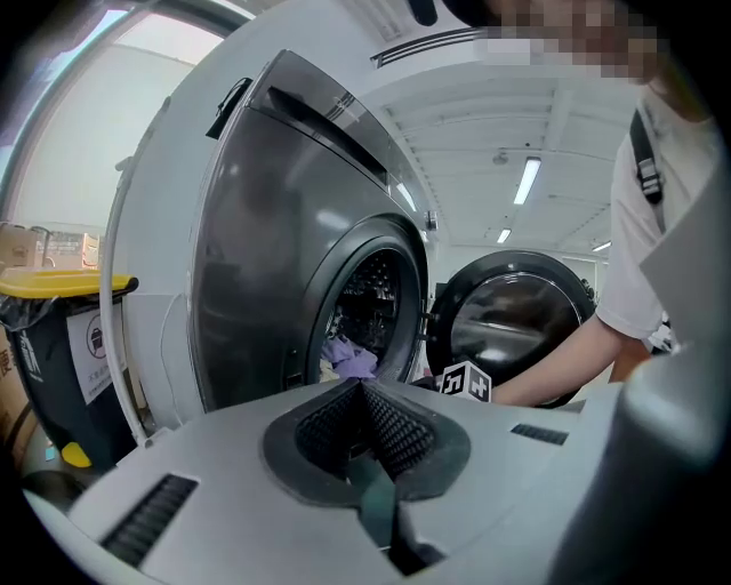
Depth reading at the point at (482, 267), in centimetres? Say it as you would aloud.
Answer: thirty-nine centimetres
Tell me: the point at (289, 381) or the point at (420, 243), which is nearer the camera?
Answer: the point at (289, 381)
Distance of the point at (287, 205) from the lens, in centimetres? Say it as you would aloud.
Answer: thirteen centimetres
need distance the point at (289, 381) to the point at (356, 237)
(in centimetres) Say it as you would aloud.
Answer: eighteen centimetres
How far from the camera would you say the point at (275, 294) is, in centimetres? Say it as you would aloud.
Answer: thirteen centimetres
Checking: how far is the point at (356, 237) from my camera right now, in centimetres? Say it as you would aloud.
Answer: twenty-one centimetres
